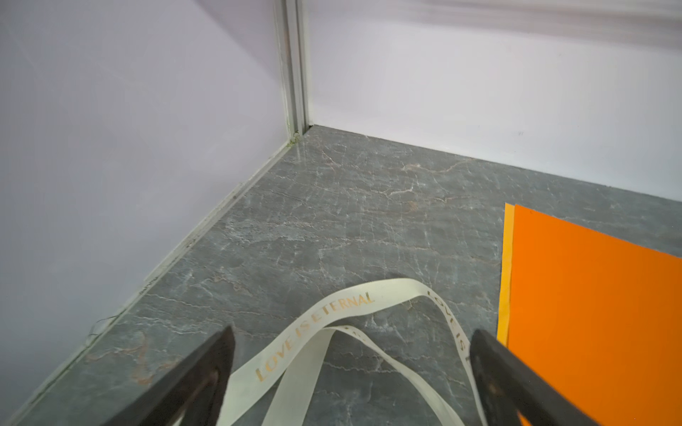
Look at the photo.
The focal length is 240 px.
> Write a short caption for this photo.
A lettered ribbon and a flat orange item on a grey marbled surface.
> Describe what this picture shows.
A cream ribbon printed with "LOVE IS ETERNAL" lies in loops on a grey marbled surface beside a flat orange item, with pale walls behind and two dark, blurry gripper fingers at the bottom edge.
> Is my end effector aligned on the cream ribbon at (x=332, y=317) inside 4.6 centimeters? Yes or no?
no
